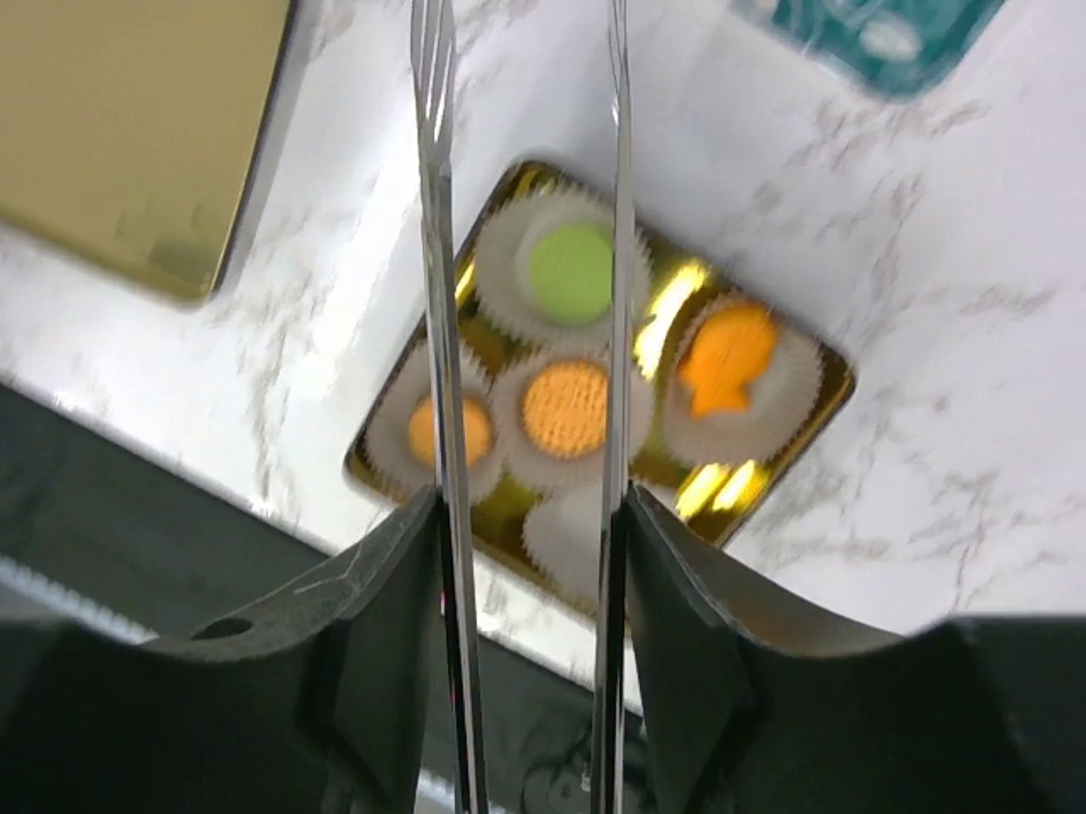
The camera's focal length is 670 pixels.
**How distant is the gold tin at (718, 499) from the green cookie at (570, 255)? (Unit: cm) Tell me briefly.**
Between the green cookie at (570, 255) and the gold tin at (718, 499), the distance is 13.4 cm.

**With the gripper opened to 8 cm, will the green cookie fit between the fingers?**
yes

